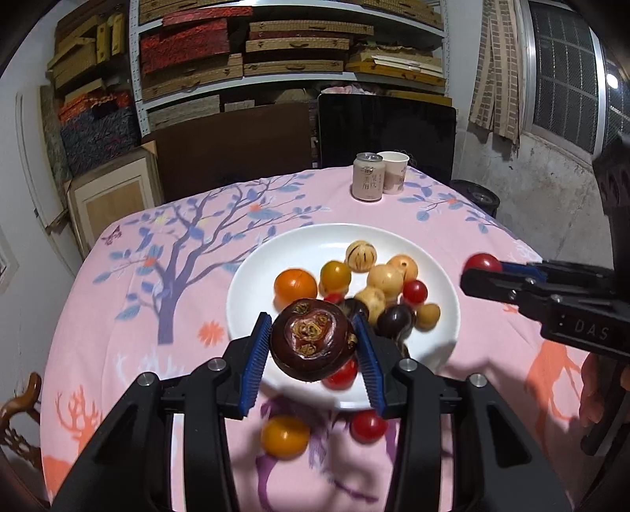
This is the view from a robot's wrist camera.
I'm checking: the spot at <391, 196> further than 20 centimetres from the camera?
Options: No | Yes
Yes
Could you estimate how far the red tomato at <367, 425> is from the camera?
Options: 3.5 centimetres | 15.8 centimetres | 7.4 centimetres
15.8 centimetres
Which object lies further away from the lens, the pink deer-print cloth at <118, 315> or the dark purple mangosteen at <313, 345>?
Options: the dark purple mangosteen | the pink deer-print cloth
the pink deer-print cloth
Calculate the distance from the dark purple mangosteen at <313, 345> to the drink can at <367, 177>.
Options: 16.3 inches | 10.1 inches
16.3 inches
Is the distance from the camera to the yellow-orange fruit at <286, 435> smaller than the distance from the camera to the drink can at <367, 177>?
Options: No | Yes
Yes
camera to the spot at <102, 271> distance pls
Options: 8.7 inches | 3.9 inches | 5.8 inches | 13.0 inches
13.0 inches
